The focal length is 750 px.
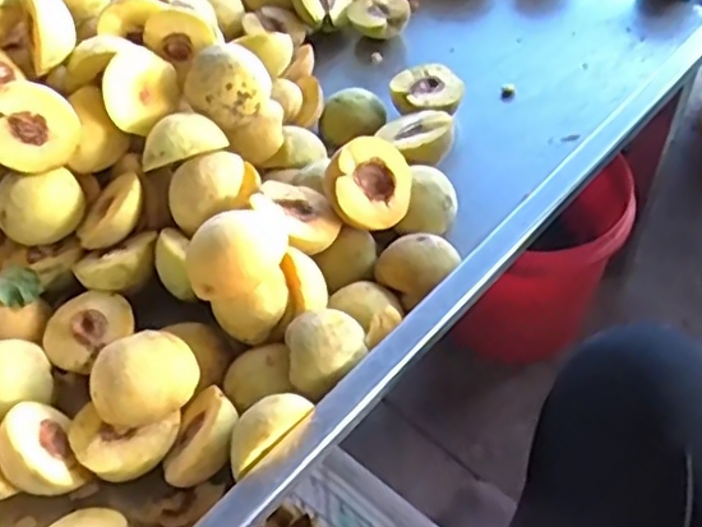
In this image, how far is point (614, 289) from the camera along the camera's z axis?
1.079 meters

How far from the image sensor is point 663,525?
452 millimetres

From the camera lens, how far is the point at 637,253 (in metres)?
1.094

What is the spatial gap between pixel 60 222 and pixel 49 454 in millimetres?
195

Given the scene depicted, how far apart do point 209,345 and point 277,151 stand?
185 millimetres

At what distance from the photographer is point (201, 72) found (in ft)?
1.899

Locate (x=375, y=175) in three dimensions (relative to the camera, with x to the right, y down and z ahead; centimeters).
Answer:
(1.9, -6.7, 56.5)

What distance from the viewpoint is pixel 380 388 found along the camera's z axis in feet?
1.498

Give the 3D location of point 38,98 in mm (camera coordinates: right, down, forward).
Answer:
(-222, -117, 531)

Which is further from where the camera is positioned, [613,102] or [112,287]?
[613,102]

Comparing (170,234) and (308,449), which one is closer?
(308,449)

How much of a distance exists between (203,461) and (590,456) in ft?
0.800

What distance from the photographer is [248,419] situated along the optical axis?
44.0cm

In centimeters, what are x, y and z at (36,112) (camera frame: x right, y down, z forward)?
(-22.5, -10.8, 53.3)

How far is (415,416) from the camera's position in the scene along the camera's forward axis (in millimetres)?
952

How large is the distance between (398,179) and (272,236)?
115 mm

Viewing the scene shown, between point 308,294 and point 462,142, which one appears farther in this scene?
point 462,142

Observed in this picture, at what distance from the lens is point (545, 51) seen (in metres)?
0.789

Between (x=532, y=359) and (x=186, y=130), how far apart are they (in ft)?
1.984

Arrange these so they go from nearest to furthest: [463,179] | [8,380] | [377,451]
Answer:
1. [8,380]
2. [463,179]
3. [377,451]

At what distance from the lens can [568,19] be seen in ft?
2.703

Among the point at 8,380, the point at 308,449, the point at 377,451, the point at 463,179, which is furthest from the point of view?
the point at 377,451

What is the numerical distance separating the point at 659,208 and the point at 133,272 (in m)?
0.856
